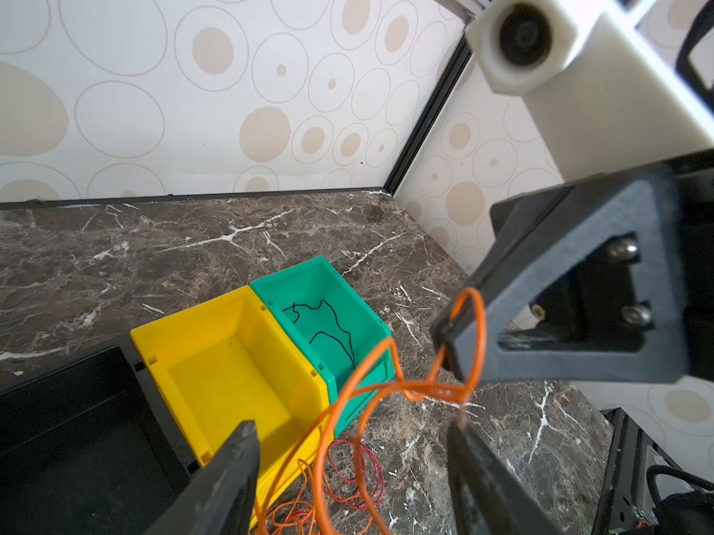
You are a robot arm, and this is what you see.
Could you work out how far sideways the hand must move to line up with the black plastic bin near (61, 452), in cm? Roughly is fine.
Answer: 24 to the left
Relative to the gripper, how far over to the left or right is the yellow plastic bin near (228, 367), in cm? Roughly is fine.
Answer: 14 to the left
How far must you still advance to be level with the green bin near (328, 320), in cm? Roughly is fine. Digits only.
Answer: 31
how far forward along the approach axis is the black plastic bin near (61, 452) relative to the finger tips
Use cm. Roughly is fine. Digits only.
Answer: 10
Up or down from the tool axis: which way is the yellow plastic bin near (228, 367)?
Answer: down
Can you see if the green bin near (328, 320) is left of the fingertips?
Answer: yes
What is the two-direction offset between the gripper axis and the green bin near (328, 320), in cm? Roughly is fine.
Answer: 3 to the left, 19 down
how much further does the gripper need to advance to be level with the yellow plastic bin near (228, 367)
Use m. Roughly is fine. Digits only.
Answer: 0.21
